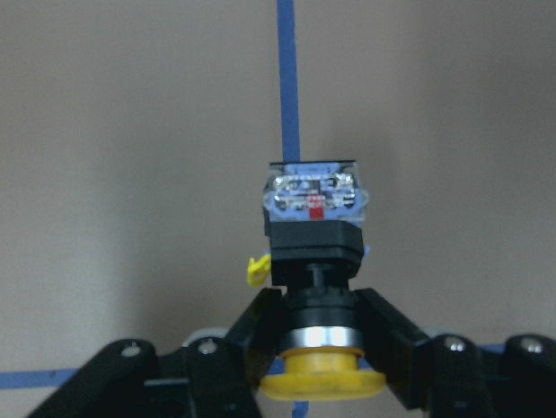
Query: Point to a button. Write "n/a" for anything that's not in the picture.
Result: [315, 230]
